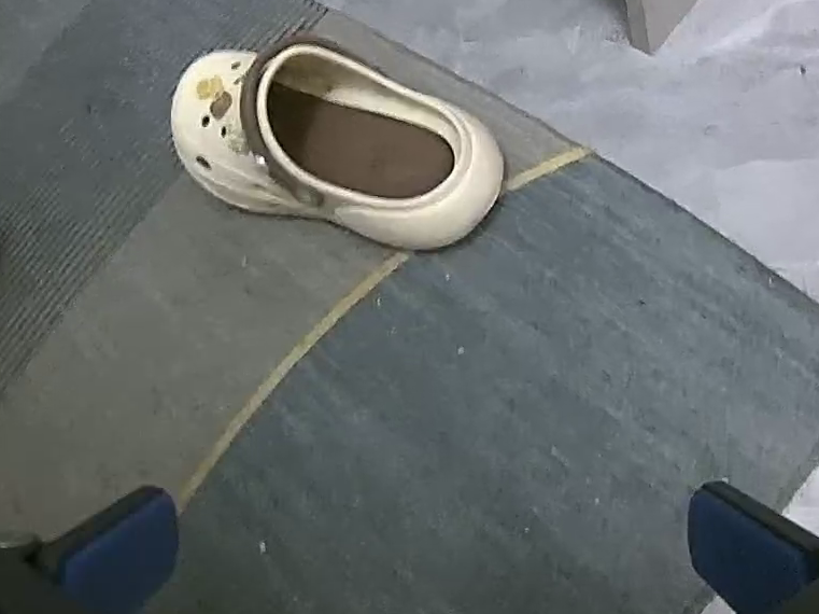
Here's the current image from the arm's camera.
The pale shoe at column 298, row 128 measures 4in across.
